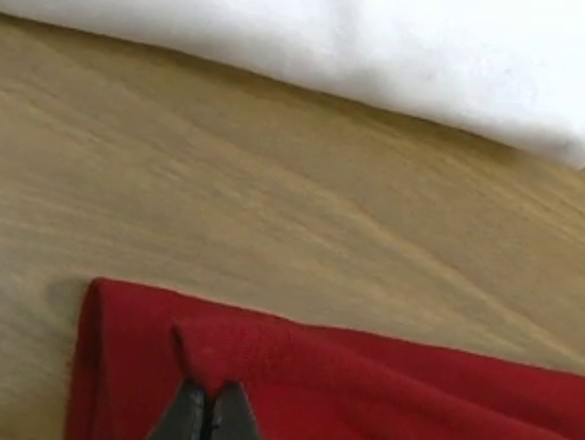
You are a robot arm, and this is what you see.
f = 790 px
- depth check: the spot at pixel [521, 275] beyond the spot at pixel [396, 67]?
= Yep.
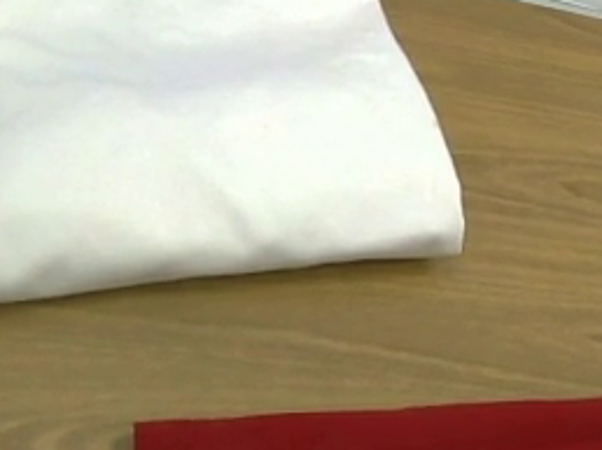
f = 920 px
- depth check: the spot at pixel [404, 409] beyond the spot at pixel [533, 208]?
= Nope.
